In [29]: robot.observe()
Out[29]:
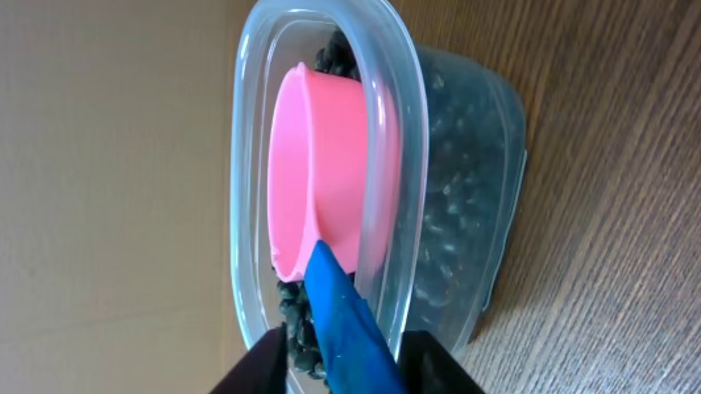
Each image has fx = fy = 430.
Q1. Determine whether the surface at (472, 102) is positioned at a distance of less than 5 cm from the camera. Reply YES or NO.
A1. NO

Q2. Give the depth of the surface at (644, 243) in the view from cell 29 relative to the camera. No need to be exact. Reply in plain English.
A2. 12 cm.

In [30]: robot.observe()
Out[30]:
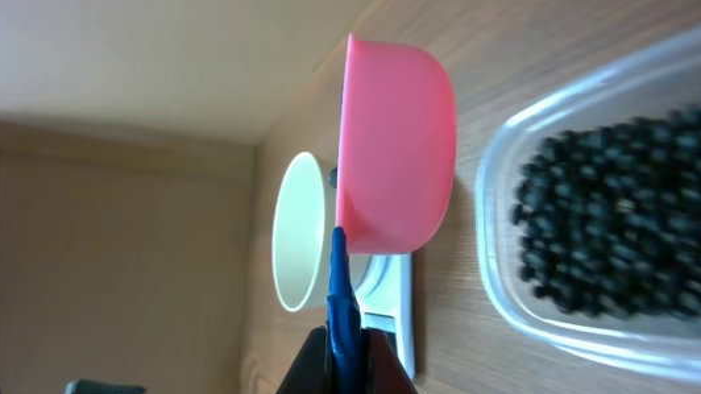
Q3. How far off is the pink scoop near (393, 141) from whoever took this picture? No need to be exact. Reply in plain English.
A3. Approximately 13 cm.

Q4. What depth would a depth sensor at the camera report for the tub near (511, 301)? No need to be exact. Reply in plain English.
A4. It's about 22 cm away.

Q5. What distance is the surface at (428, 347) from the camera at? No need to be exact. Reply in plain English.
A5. 39 cm, roughly.

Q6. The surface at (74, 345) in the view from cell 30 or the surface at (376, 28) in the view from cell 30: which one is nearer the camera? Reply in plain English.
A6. Closer: the surface at (376, 28) in the view from cell 30

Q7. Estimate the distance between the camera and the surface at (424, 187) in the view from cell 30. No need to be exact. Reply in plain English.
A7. 13 cm from the camera.

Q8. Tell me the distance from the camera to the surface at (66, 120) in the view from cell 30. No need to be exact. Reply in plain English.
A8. The camera is 100 cm from the surface at (66, 120) in the view from cell 30.

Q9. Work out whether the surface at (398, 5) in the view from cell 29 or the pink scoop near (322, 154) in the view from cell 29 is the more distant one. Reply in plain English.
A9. The surface at (398, 5) in the view from cell 29 lies farther out.

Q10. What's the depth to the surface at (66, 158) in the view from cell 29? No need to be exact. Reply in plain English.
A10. The depth is 42 cm.

